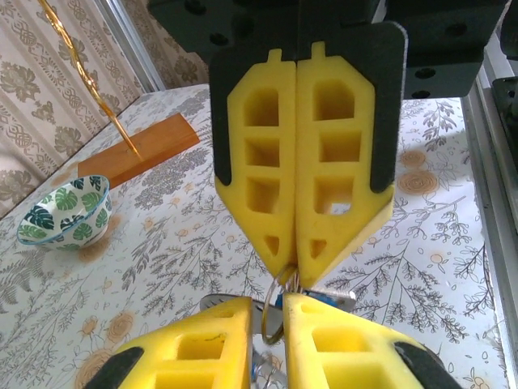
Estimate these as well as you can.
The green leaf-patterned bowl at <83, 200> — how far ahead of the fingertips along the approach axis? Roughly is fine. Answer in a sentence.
The axial distance from the jaws to the green leaf-patterned bowl at <83, 200> is 0.33 meters.
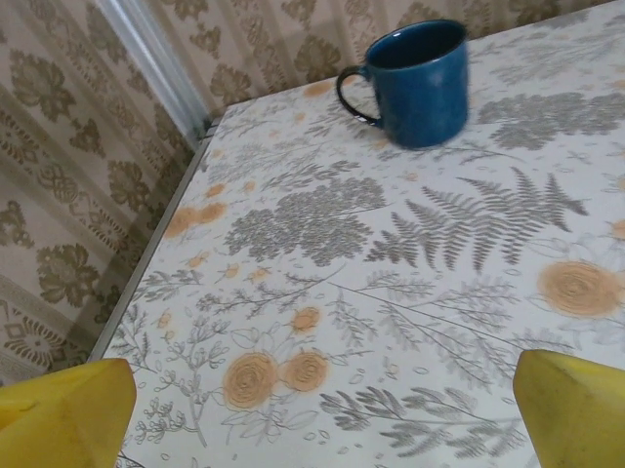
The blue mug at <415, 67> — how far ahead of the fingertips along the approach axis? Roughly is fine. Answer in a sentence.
The axial distance from the jaws to the blue mug at <415, 67> is 0.26 meters.
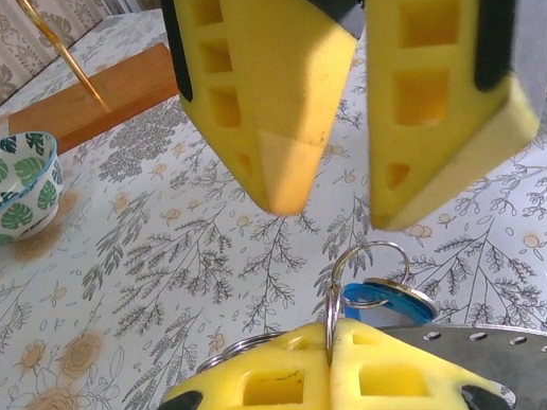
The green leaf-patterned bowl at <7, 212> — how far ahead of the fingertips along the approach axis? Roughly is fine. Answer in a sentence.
The axial distance from the jaws to the green leaf-patterned bowl at <7, 212> is 0.21 meters.
